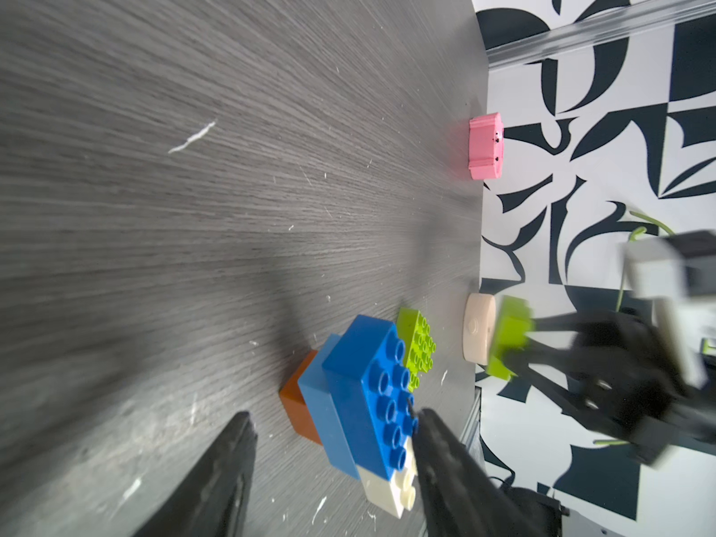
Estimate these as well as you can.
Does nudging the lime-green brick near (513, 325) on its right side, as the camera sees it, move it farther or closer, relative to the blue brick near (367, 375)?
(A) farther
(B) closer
(B) closer

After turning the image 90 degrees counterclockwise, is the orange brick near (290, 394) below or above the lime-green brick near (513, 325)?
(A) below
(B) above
(A) below

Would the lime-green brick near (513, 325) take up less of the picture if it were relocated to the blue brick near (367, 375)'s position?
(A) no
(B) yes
(A) no

